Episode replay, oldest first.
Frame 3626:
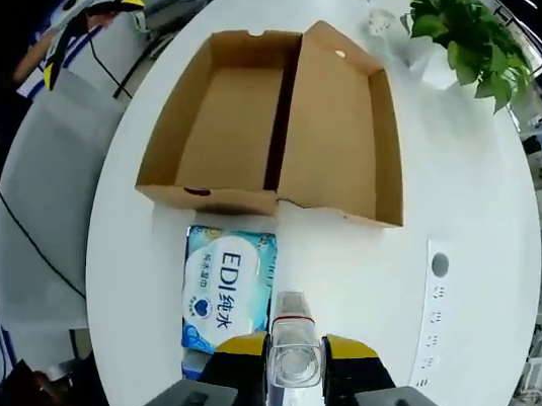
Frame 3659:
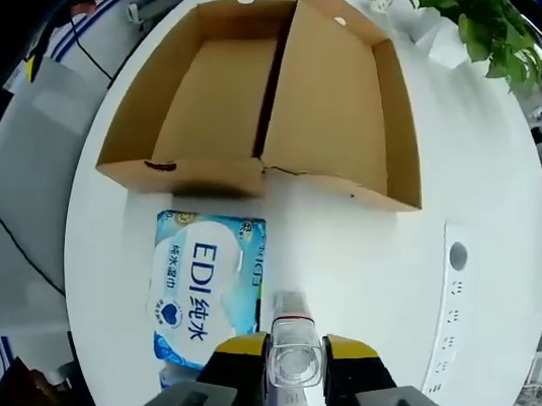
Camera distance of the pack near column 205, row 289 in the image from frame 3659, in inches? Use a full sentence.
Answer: Measured from the camera, the pack near column 205, row 289 in the image from frame 3659 is 5.6 in away.
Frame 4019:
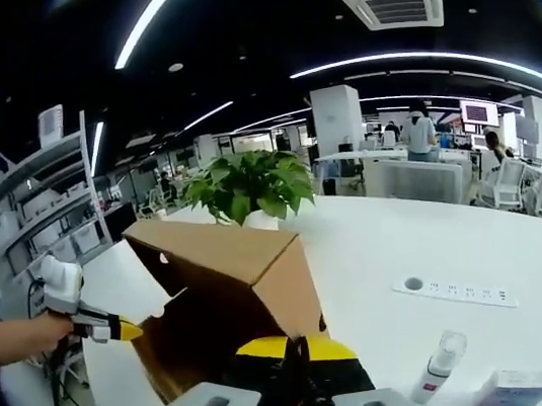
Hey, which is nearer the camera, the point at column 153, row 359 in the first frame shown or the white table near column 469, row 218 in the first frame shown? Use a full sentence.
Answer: Of the two, the point at column 153, row 359 in the first frame shown and the white table near column 469, row 218 in the first frame shown, the one nearest the camera is the point at column 153, row 359 in the first frame shown.
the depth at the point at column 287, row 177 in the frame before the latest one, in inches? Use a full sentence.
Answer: The image puts the point at column 287, row 177 in the frame before the latest one at a depth of 9.0 in.
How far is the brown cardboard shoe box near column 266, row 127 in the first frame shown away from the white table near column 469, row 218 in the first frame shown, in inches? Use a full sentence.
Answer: Going straight from the brown cardboard shoe box near column 266, row 127 in the first frame shown to the white table near column 469, row 218 in the first frame shown covers 15.6 in.
